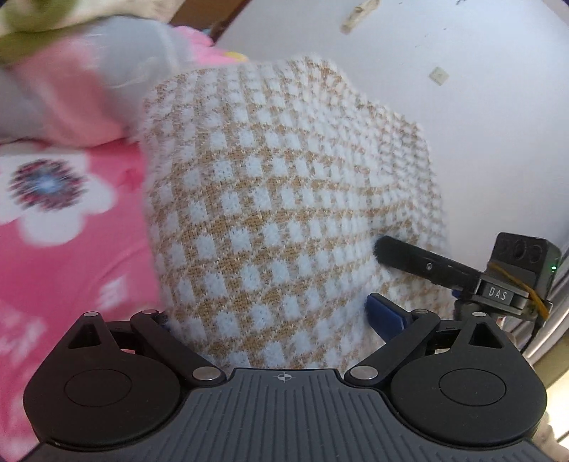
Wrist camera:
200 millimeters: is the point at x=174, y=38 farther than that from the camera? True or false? true
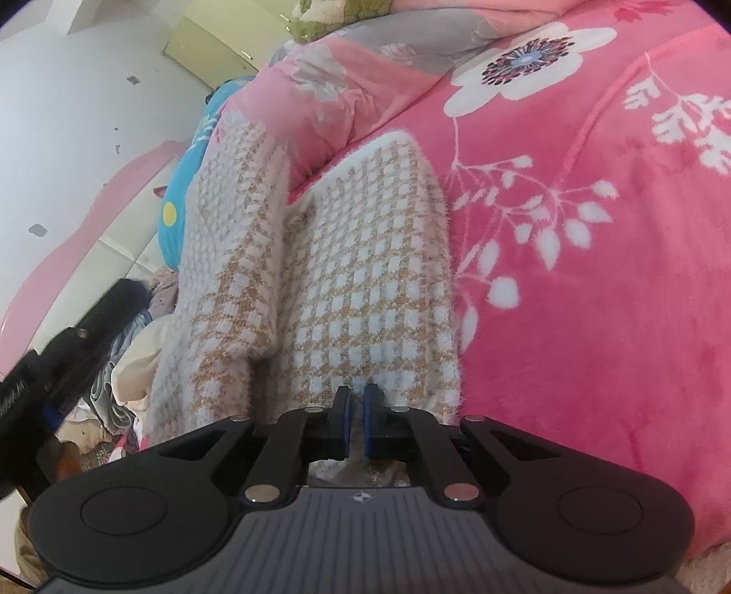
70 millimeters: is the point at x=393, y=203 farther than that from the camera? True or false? true
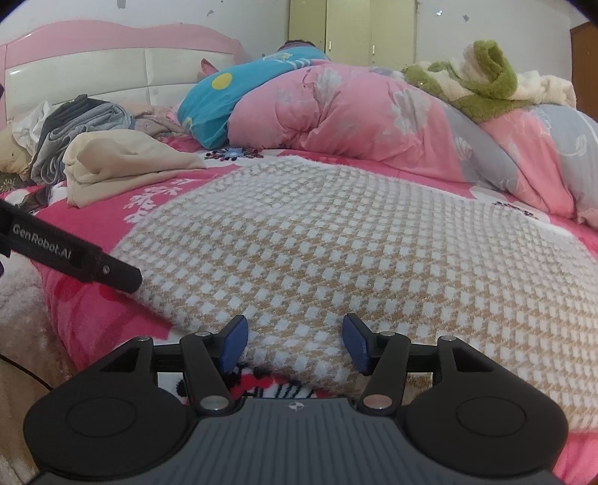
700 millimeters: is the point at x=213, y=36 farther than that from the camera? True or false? true
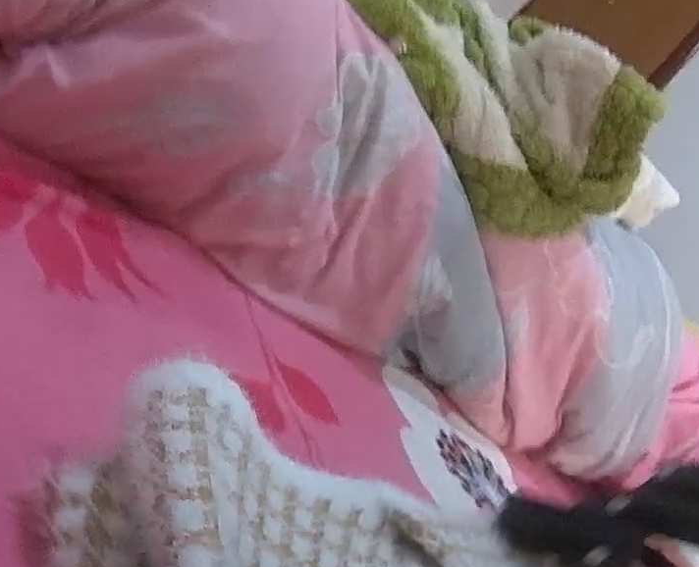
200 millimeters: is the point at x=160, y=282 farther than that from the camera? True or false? true
